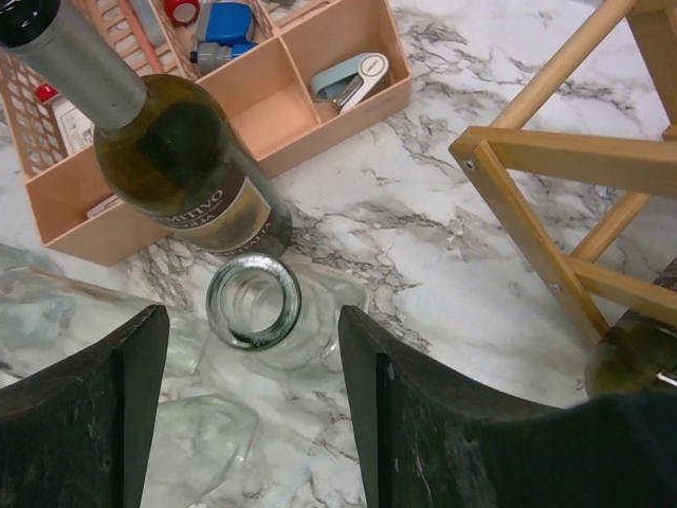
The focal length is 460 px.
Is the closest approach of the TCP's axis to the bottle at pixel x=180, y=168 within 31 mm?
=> No
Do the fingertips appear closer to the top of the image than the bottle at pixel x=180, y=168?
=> No
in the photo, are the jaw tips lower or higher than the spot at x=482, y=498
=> Higher
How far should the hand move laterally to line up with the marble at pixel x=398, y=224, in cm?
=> right 11.3
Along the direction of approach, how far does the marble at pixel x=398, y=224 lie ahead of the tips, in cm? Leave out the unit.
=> 18.8
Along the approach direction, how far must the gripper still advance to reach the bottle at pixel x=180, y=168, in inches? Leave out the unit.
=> 3.8
